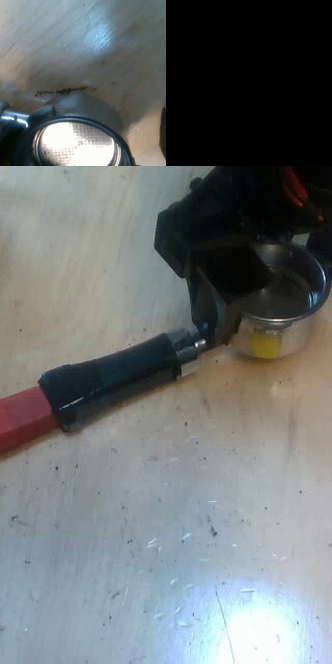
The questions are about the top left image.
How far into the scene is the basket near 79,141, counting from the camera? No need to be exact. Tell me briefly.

It's roughly 12 cm from the lens.

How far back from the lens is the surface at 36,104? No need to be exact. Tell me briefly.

Around 14 cm.

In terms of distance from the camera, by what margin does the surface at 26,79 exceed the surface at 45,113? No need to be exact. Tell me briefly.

I'd say 3 cm.

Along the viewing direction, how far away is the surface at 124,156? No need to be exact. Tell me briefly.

It's 10 cm away.

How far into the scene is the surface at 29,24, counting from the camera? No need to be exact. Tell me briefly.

12 cm, roughly.

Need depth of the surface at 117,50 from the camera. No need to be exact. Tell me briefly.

It's 12 cm away.

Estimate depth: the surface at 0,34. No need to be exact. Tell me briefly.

13 cm, roughly.

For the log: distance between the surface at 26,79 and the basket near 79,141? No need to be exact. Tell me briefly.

Around 5 cm, point to point.

